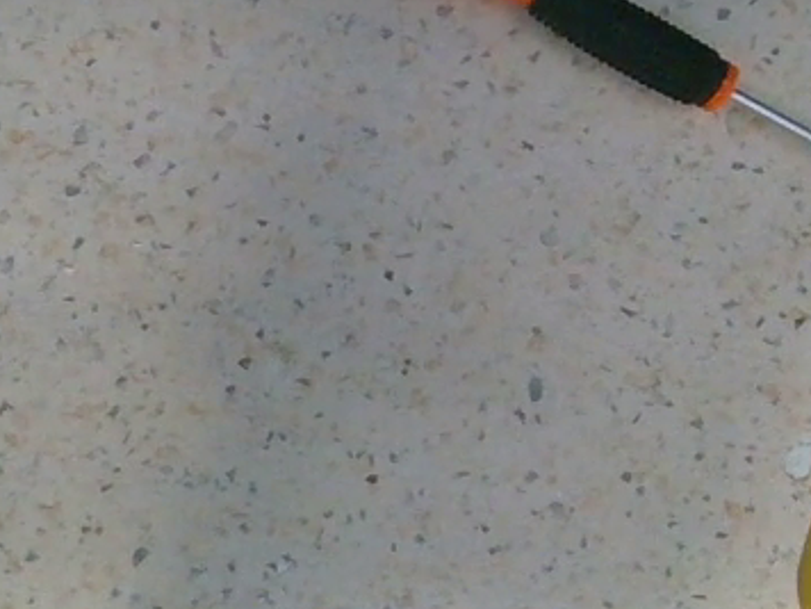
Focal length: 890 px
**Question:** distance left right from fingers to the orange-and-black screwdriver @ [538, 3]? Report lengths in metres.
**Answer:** Right: 0.036 metres

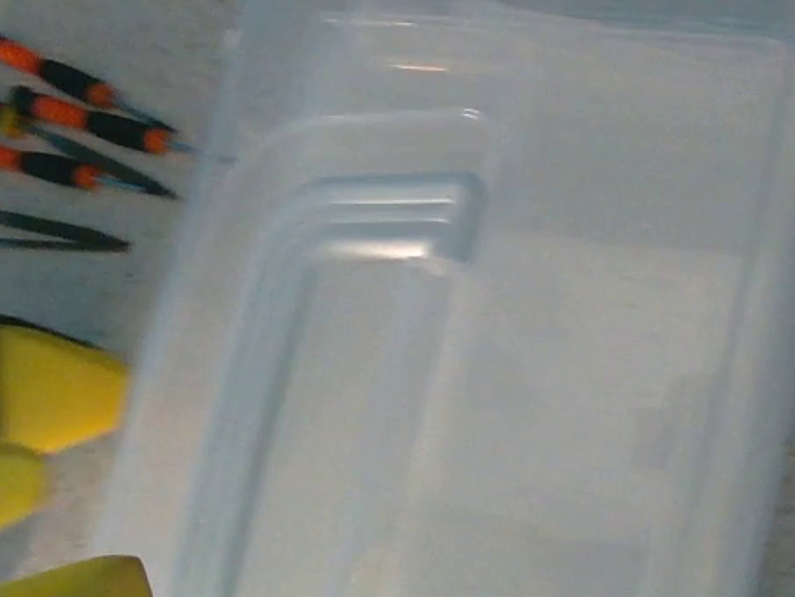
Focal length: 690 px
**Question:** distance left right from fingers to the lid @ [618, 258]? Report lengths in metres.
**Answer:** Right: 0.049 metres

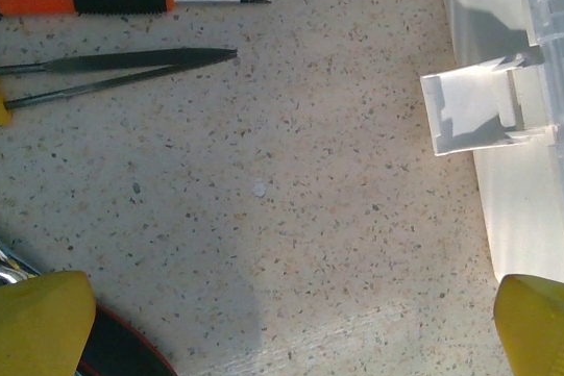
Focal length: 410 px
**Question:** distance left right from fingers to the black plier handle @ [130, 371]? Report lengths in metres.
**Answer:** Left: 0.074 metres

